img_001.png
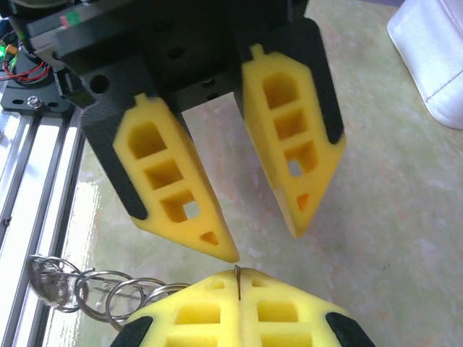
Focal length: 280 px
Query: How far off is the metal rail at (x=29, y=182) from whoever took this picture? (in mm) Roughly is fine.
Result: 280
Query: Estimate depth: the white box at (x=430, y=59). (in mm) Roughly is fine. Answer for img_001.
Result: 432
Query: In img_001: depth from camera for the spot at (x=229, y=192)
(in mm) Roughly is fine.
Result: 315
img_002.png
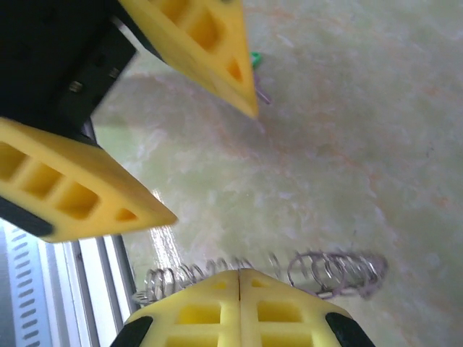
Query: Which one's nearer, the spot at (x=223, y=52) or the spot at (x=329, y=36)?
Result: spot at (x=223, y=52)
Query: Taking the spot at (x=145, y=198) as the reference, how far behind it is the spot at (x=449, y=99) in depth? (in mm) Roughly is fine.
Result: 193
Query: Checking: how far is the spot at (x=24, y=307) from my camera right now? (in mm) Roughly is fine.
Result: 305
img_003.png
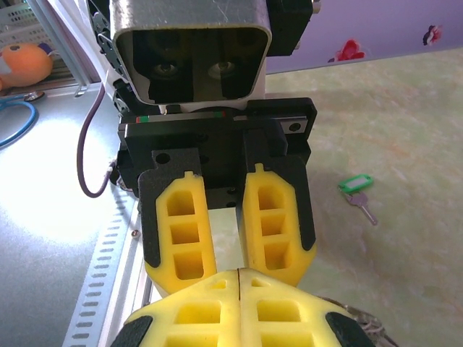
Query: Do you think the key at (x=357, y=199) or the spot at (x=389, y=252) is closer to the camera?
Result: spot at (x=389, y=252)
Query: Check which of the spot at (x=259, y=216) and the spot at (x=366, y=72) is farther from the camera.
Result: spot at (x=366, y=72)
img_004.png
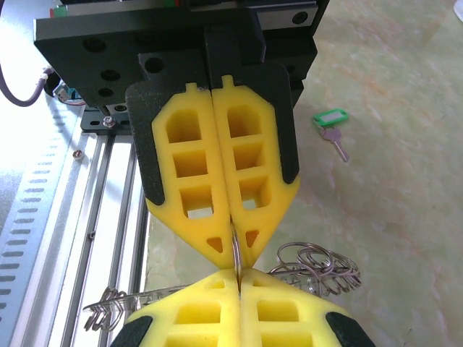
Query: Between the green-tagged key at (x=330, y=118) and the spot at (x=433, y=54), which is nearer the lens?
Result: green-tagged key at (x=330, y=118)
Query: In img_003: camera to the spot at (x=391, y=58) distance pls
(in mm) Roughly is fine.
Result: 557
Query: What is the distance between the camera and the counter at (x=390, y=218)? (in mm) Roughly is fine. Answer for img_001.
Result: 342
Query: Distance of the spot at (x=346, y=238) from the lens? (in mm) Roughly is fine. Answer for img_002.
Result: 273
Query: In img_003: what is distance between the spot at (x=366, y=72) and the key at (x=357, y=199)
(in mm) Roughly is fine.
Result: 309
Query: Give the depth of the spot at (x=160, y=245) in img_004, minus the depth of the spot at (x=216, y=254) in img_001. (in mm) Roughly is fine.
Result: 167
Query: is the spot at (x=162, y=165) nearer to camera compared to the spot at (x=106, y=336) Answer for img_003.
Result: yep
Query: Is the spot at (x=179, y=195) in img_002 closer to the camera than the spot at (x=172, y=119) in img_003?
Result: nope
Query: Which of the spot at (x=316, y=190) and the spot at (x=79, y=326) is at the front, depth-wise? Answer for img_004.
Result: spot at (x=79, y=326)
